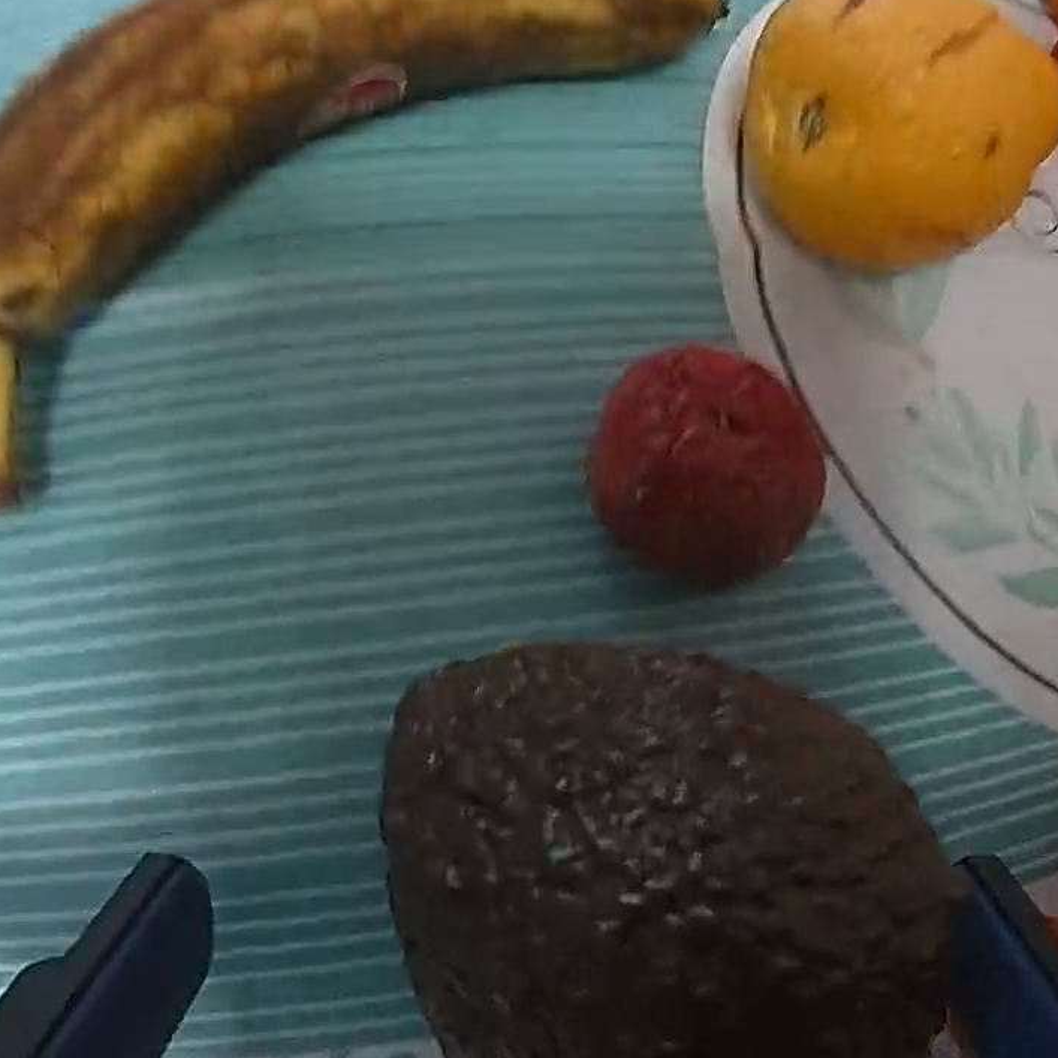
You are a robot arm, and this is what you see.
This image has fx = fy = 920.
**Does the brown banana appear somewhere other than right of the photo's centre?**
Yes.

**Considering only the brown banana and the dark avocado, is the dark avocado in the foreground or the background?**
The foreground.

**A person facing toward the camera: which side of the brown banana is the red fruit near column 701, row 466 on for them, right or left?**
Left.

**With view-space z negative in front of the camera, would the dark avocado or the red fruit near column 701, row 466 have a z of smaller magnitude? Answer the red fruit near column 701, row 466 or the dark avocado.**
The dark avocado.

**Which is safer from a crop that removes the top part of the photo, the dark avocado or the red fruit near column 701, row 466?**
The dark avocado.

